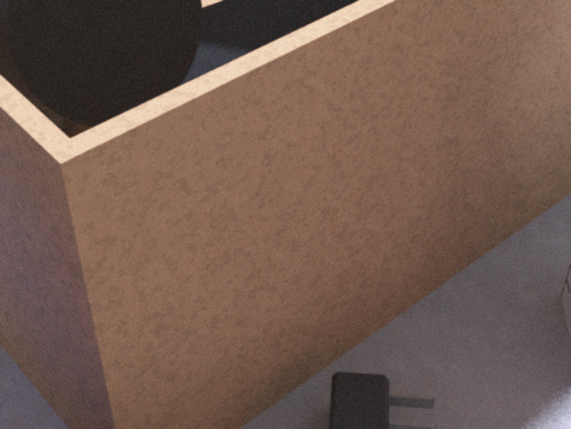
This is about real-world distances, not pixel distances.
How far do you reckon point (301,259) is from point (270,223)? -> 3.1 cm.
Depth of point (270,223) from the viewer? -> 32.4 cm.
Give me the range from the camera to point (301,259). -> 35.0 cm.
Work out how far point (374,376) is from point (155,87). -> 13.8 cm.
